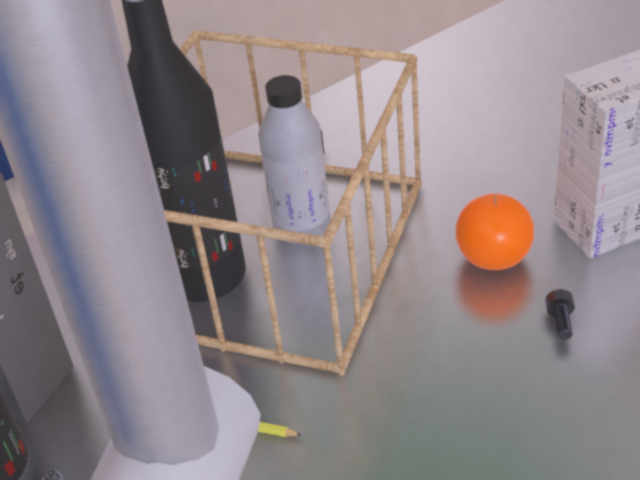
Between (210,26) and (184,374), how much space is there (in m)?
2.434

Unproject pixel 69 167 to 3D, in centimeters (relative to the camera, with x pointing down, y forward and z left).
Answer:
(-3.1, 45.7, 10.6)

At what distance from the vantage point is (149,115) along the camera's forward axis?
0.815 m

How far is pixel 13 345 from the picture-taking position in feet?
2.692

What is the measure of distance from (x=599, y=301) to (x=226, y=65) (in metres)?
1.980

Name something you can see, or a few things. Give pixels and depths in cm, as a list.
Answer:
- bolt (561, 311): 87.5 cm

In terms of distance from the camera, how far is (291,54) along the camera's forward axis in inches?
109.04

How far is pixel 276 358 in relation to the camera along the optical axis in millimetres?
880

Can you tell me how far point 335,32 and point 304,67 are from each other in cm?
189.1

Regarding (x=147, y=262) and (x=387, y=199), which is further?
(x=387, y=199)

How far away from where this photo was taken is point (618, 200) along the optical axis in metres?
0.905

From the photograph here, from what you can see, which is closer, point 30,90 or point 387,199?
point 30,90

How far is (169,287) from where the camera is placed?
53.0cm

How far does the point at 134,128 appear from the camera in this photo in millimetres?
472

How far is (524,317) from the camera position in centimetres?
89.6

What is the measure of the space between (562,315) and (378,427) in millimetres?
177

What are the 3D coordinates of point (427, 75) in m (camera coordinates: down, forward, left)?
(-0.177, 1.164, -0.115)

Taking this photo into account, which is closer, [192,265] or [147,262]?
[147,262]
